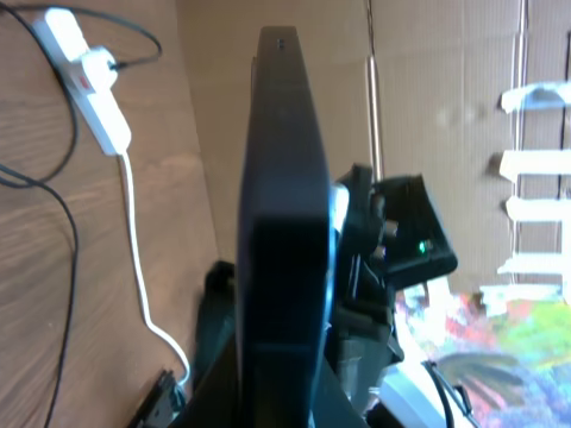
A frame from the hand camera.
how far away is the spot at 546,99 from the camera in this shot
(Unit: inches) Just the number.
34.5
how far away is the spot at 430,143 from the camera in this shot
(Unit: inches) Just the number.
36.5
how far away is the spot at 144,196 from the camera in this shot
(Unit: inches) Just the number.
27.0
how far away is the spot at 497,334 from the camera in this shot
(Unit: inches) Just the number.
41.3
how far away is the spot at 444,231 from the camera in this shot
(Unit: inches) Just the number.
9.8
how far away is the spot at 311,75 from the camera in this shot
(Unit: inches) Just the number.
35.7
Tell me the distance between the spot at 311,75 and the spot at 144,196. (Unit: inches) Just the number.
19.0
